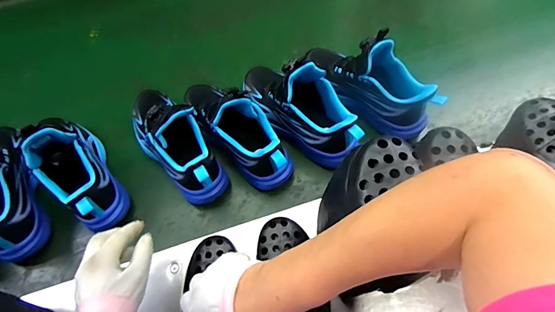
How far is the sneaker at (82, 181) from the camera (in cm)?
56.3
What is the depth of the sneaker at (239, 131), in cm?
58.7
